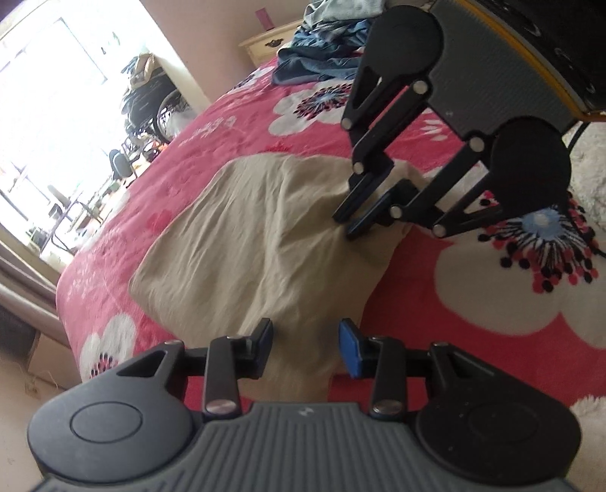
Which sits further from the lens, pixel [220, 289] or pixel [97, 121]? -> pixel [97, 121]
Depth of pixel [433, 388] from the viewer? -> 76 millimetres
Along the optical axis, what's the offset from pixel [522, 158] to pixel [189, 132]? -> 563 millimetres
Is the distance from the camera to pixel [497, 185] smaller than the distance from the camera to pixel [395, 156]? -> yep
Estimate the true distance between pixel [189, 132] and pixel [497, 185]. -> 739 millimetres
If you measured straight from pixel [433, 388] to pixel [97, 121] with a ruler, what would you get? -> 3369 millimetres
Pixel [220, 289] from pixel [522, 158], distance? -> 211 millimetres
